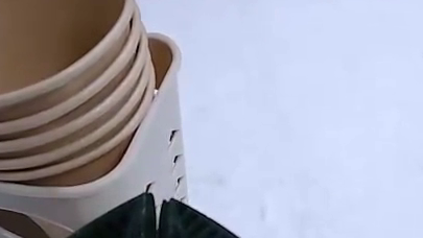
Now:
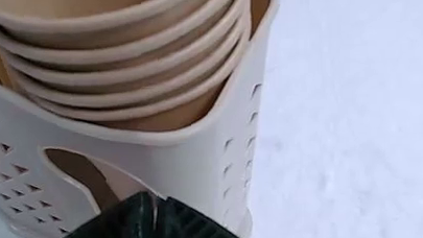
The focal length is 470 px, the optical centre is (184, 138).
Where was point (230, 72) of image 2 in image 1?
[138, 124]
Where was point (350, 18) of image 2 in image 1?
[276, 56]
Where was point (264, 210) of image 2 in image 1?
out of view
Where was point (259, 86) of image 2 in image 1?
[177, 131]
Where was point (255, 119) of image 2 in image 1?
[180, 161]
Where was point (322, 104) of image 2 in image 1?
[257, 138]
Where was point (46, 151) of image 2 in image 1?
out of view
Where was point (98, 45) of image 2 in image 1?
[13, 116]
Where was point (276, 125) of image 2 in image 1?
[217, 161]
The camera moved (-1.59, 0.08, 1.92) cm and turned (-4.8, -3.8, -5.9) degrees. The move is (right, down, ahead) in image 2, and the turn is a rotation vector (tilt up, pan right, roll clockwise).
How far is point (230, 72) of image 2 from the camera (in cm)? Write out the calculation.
In image 1: (138, 124)
Lens distortion: small
Without the rotation = (138, 124) rotated by (4.8, 3.8, 5.9) degrees = (173, 82)
Shift in x = 173 - 230 = -57 px
Pixels from centre = 173 - 184 = -11 px
Depth = (focal length * move right - pixels from centre * move ahead) / shift = (470 * (-1.59) - (-11) * 1.92) / (-57) = (-747.3 - (-21.12)) / (-57) = -726.18 / (-57) = 12.7 cm
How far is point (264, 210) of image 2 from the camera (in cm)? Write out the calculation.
In image 1: out of view, so can't triangulate
Depth by eye: about 27.5 cm
